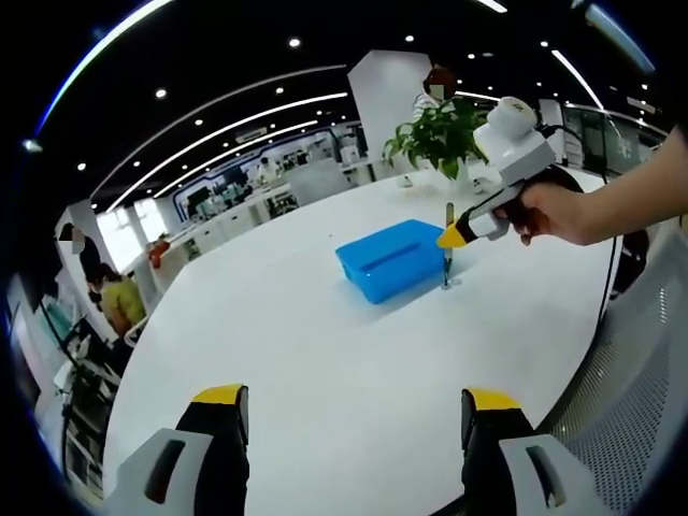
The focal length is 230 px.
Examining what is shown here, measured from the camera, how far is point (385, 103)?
2.434 metres

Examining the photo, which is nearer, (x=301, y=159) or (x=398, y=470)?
(x=398, y=470)

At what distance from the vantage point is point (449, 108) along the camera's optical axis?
521 millimetres

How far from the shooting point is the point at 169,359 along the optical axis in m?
0.322

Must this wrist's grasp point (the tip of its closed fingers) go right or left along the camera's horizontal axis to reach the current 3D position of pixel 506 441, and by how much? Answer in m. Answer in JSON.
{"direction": "right", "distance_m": 0.049}

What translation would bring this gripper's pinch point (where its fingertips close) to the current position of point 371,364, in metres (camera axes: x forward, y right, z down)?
(0.122, 0.013, 0.037)

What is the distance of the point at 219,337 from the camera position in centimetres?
34.9

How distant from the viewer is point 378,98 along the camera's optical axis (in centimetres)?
244.9

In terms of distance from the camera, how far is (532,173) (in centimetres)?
14.3

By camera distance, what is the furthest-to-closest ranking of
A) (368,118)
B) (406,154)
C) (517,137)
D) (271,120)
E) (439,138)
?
(271,120), (368,118), (406,154), (439,138), (517,137)

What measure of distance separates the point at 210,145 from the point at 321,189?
431.5cm

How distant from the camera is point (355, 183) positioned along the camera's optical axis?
142.78 inches

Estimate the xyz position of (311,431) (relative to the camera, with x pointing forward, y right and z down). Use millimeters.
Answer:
(182, -44, 150)

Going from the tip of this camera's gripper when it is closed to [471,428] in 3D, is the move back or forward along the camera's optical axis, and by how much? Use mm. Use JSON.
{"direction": "back", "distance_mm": 45}

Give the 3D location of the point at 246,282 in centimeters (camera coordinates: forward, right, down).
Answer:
(50.7, -26.8, 0.9)

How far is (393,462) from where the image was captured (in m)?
0.141

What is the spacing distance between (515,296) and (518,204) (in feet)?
0.448

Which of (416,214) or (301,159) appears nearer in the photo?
(416,214)

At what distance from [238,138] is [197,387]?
215.55 inches

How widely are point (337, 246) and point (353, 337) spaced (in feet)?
0.973

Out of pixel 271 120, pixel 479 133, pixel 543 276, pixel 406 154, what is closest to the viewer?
pixel 479 133

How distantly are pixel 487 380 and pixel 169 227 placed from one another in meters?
6.026

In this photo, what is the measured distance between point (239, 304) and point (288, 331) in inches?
7.08

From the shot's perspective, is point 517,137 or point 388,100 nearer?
point 517,137

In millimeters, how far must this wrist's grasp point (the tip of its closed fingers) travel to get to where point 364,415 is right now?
102

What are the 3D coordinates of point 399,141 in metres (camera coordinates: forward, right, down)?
(0.655, 0.144, -0.464)

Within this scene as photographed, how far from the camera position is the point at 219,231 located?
2.245 metres
